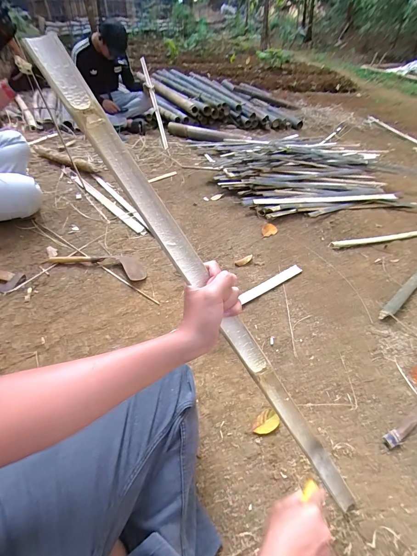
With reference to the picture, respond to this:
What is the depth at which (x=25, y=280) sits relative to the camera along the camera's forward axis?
104.1cm

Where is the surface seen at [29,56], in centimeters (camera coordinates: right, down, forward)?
(-17.0, -21.0, 26.7)

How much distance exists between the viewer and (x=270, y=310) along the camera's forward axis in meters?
1.00

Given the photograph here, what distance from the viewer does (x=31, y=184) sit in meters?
1.22

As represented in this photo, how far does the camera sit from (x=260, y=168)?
1.64 metres

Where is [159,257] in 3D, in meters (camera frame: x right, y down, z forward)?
(-0.207, -0.088, 1.178)

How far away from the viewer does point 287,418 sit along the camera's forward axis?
0.48 m

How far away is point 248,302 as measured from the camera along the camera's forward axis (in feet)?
3.33

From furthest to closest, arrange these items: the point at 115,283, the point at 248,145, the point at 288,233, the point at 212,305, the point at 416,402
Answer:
1. the point at 248,145
2. the point at 288,233
3. the point at 115,283
4. the point at 416,402
5. the point at 212,305

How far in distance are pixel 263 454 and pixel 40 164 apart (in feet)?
6.88

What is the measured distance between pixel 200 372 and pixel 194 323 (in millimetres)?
493

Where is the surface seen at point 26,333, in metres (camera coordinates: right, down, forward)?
(-0.568, 0.173, 0.879)

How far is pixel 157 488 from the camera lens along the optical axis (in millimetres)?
473

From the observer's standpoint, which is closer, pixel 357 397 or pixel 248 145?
pixel 357 397

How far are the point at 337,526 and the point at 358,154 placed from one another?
7.197 ft

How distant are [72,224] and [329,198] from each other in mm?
1360

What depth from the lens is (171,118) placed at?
8.199 ft

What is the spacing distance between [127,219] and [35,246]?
1.344 ft

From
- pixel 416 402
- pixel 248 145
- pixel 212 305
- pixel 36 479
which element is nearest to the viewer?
pixel 212 305

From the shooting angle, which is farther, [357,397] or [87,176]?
[87,176]

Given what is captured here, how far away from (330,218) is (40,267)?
1368 mm

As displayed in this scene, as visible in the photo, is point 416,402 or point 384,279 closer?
point 416,402

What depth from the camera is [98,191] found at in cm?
161.5
